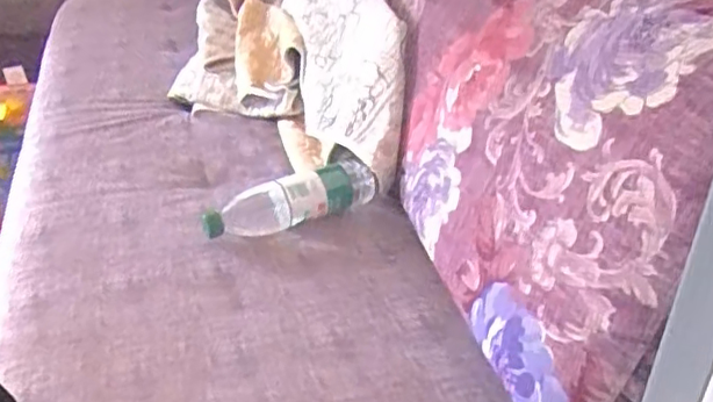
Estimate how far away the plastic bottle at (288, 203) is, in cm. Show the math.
Edge pixels: (203, 229), (373, 174)
Real size: about 23.3 cm
Apparent size = sqrt((373 - 203)^2 + (229 - 174)^2) = 179 px
Focal length: about 690 px
Depth = focal length * real size / apparent size = 690 * 23.3 / 179 = 89.8 cm
